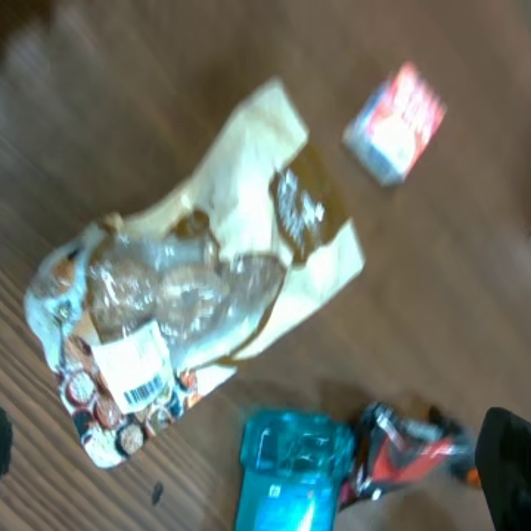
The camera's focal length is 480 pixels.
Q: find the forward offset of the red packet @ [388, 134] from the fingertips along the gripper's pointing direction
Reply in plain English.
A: For the fingertips to be even with the red packet @ [388, 134], the arm must advance 11.6 inches.
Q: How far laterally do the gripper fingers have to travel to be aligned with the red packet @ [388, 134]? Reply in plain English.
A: Compared with the fingertips, the red packet @ [388, 134] sits off to the side by 4.4 inches to the right.
